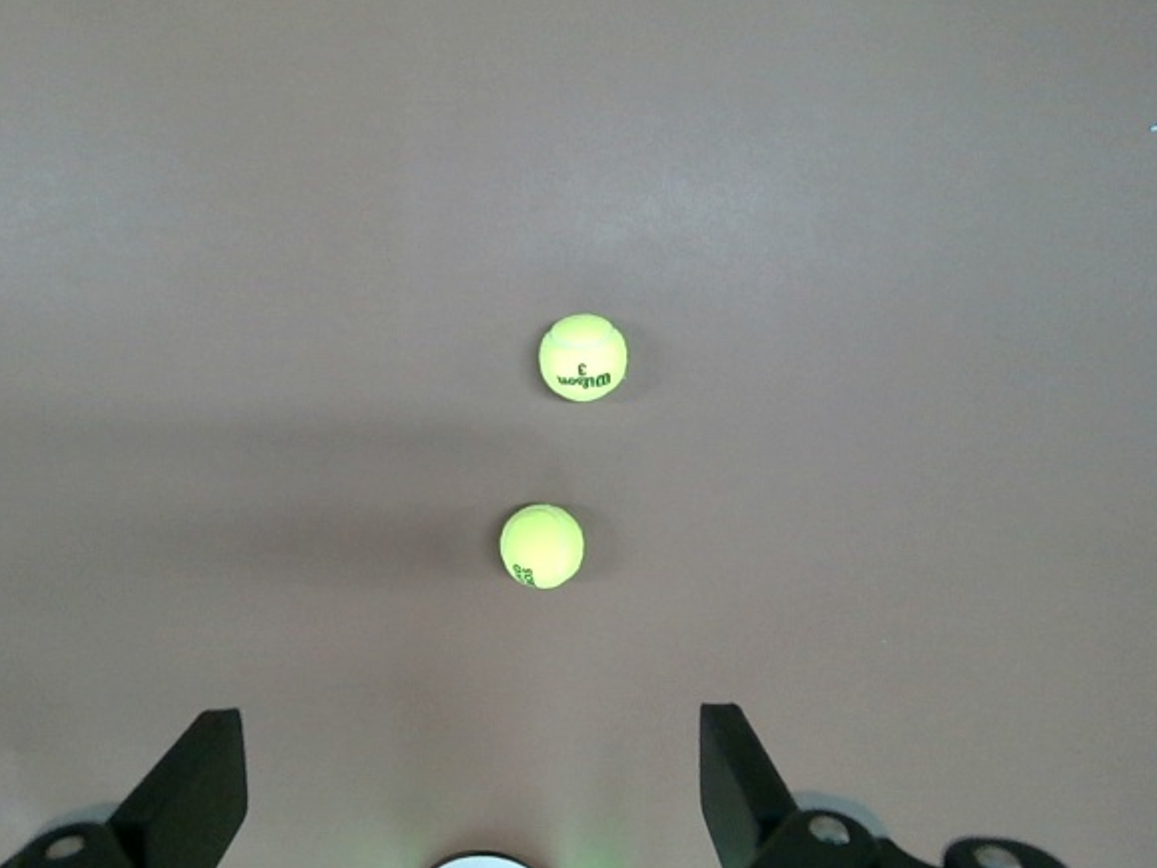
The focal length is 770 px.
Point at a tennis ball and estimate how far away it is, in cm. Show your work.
Position in the image: (583, 356)
Opposite edges: (539, 357), (625, 357)
Apparent span = 625 − 539 = 86 px
Physical span ≈ 6.5 cm
Distance from the camera = focal length × physical span ÷ apparent span = 770 × 6.5 ÷ 86 = 58.2 cm
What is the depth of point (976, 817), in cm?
70.2
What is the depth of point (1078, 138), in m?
0.591
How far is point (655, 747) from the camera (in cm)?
69.9
